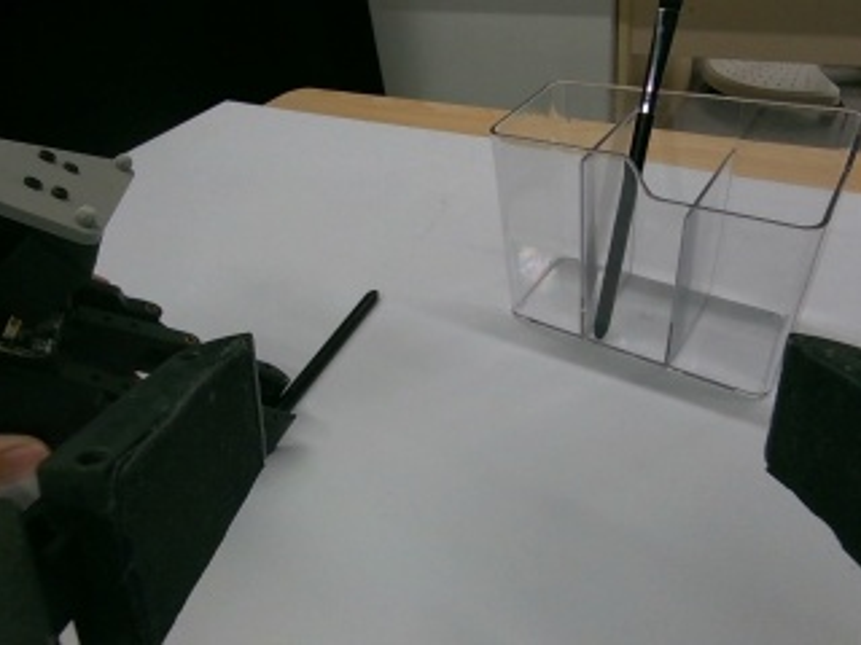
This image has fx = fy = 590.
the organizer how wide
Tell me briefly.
Just about 12.3 cm.
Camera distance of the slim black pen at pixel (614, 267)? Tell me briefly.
I'd say 24.4 cm.
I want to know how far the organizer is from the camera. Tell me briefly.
Somewhere near 25.1 cm.
